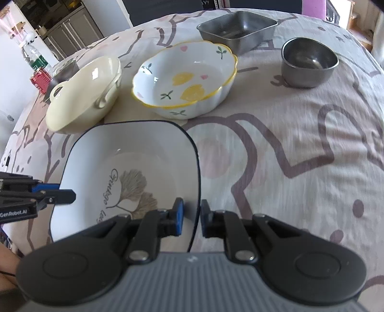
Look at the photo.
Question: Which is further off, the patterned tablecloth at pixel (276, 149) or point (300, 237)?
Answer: I'd go with the patterned tablecloth at pixel (276, 149).

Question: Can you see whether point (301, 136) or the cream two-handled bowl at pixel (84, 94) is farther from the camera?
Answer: I think the cream two-handled bowl at pixel (84, 94).

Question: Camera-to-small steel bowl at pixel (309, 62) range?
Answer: The small steel bowl at pixel (309, 62) sits about 9.0 inches away.

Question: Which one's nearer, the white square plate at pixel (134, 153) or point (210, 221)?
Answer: Should be point (210, 221).

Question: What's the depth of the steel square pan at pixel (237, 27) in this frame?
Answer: Its depth is about 12.2 inches.

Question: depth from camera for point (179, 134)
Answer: Roughly 6.5 inches from the viewpoint.

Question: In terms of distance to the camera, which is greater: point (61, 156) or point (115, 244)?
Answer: Point (61, 156) is further.

